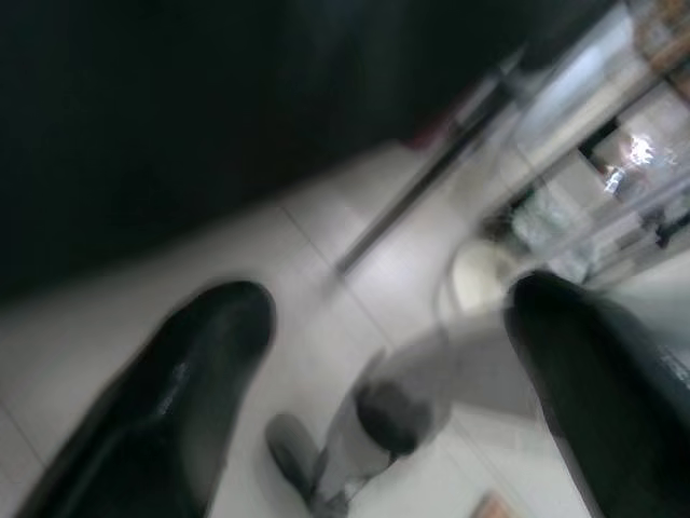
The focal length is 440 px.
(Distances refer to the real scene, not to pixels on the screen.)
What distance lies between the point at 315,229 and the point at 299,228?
38 millimetres

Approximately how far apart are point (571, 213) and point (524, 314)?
1258mm

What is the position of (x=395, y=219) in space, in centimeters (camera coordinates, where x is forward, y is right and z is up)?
(87.0, 9.0, 8.9)

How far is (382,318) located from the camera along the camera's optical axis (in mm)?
901

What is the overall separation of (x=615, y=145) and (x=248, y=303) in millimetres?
1265

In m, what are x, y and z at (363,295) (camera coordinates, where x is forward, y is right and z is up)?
(0.911, 0.028, -0.066)

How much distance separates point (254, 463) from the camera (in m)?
0.67

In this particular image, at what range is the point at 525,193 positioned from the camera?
117.3 centimetres

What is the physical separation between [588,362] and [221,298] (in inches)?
2.63

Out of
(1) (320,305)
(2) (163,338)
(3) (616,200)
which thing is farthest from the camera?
(3) (616,200)

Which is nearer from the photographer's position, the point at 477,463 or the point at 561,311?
the point at 561,311

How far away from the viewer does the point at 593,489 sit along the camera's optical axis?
7.2cm

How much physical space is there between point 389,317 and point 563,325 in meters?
0.83

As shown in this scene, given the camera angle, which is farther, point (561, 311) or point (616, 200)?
point (616, 200)

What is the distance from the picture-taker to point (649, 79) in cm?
95.6

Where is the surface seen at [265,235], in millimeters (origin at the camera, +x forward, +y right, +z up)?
(888, -175, 58)

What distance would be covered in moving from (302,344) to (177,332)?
0.76 m

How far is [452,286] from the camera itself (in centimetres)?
102.1

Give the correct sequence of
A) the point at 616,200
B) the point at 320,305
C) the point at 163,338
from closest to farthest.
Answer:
the point at 163,338
the point at 320,305
the point at 616,200

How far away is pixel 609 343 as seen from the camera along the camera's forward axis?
0.07 meters

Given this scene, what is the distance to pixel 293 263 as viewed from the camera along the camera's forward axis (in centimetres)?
88.4

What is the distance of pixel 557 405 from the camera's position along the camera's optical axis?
83 millimetres

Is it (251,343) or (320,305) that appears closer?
(251,343)
